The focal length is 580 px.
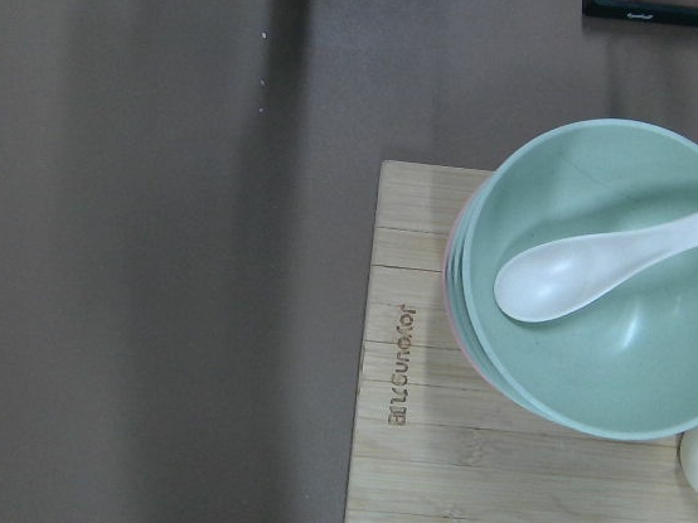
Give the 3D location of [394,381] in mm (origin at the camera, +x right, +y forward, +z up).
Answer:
(27, 343, -71)

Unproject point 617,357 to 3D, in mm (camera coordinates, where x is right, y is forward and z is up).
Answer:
(133, 284, -47)

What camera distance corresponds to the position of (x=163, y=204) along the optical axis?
0.355 metres

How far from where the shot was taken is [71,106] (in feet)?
1.175

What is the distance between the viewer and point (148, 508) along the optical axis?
0.347 m

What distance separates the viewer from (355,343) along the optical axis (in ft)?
1.151

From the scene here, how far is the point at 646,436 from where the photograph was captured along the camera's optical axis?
22.9cm

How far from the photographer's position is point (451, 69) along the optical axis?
1.175ft

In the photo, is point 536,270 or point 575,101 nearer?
point 536,270

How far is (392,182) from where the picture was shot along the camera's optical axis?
0.346 meters

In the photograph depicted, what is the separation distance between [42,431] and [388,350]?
20.9 centimetres

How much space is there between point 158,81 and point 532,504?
1.111 feet

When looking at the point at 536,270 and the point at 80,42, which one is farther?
the point at 80,42

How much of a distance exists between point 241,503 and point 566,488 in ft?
0.631

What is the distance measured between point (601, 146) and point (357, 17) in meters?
0.178

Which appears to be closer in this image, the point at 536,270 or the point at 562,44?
the point at 536,270

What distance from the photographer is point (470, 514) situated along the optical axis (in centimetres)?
34.0

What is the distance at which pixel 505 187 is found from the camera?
0.257 m

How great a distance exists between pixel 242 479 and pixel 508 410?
0.533 ft

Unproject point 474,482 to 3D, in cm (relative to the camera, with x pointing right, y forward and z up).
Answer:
(7.4, 34.1, -13.0)

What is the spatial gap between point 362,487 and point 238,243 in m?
0.161
